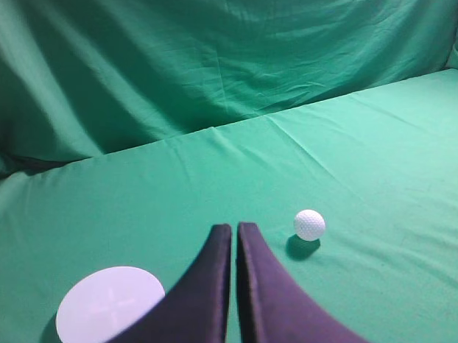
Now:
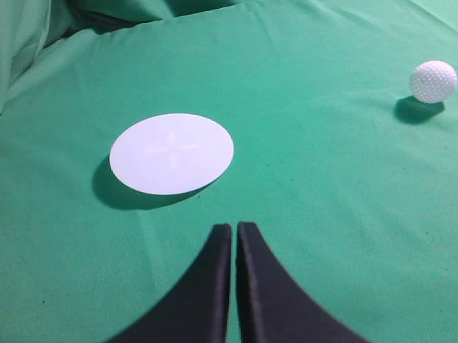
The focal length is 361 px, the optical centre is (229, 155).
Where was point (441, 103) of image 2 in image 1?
[318, 240]
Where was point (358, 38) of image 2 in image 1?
[257, 177]
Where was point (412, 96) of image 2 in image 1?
[297, 235]
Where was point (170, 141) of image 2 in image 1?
[109, 298]
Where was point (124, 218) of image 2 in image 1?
out of view
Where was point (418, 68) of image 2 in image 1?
[297, 216]
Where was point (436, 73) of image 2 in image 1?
[309, 222]
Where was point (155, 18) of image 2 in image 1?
[85, 157]
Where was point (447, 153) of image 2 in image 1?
[323, 286]
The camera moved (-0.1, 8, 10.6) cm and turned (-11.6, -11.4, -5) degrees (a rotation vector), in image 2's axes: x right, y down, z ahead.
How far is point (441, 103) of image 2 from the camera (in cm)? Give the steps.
In image 1: (318, 240)
Lens distortion: small
Corrected for the turn = (318, 240) rotated by (11.6, 11.4, 5) degrees = (390, 179)
Parallax in y = 179 - 103 = 76 px
Pixels from centre = 179 - 155 = 24 px
Depth = (focal length * move down - pixels from centre * move ahead) / parallax = (361 * 8 - 24 * 10.6) / 76 = (2888 - 254.4) / 76 = 2633.6 / 76 = 34.7 cm
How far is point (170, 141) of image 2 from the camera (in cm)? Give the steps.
In image 1: (109, 298)
Lens distortion: small
Corrected for the turn = (109, 298) rotated by (11.6, 11.4, 5) degrees = (181, 207)
Parallax in y = 207 - 141 = 66 px
Pixels from centre = 207 - 155 = 52 px
Depth = (focal length * move down - pixels from centre * move ahead) / parallax = (361 * 8 - 52 * 10.6) / 66 = (2888 - 551.2) / 66 = 2336.8 / 66 = 35.4 cm
